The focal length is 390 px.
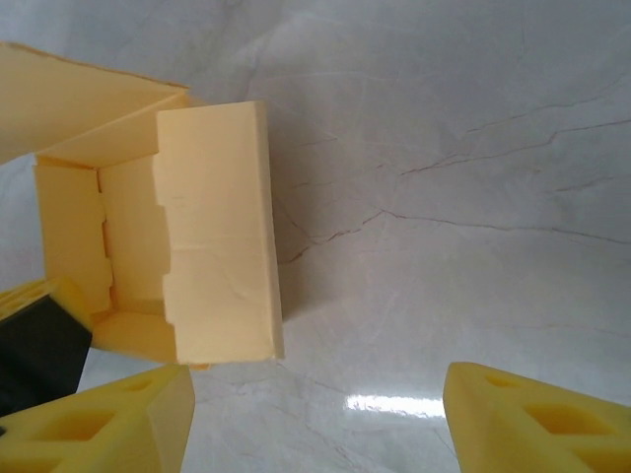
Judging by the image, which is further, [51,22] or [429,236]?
[51,22]

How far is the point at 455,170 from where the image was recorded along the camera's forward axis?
0.443 feet

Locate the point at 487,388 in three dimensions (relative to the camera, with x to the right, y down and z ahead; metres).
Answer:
(0.034, 0.029, 0.075)

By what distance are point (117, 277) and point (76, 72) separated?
0.164 meters

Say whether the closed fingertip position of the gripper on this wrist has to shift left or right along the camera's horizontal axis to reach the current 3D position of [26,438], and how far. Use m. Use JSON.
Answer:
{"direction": "left", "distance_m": 0.047}

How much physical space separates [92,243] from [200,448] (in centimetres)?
14.7

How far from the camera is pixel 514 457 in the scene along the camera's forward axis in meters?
0.062

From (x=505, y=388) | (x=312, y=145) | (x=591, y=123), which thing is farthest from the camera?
(x=312, y=145)

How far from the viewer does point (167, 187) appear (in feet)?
0.446

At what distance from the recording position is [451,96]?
0.437 feet

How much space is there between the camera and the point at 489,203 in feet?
0.427

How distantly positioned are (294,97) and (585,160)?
112 mm

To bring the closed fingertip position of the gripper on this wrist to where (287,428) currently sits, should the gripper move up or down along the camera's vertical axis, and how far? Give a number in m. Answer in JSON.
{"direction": "down", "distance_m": 0.060}

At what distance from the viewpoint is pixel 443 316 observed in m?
0.142

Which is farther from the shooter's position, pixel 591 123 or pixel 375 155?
pixel 375 155

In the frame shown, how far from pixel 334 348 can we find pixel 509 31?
0.135m

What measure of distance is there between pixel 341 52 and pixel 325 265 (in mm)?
88

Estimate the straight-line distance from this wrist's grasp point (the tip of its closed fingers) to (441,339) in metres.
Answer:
0.069

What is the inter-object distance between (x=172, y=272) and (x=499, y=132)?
0.122 meters

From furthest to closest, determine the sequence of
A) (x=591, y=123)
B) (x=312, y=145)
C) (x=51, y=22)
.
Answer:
(x=51, y=22) → (x=312, y=145) → (x=591, y=123)

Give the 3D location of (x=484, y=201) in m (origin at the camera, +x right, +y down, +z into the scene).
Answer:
(0.059, -0.012, 0.131)

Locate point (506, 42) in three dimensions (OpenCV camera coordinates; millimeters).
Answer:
(62, -62, 122)

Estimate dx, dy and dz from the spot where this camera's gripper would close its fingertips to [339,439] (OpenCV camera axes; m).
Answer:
(0.012, 0.057, 0.082)

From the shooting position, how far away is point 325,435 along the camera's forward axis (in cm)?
17.9

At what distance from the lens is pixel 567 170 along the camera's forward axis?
0.117 meters

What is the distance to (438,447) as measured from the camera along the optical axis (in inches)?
5.85

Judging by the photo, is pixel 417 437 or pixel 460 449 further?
pixel 417 437
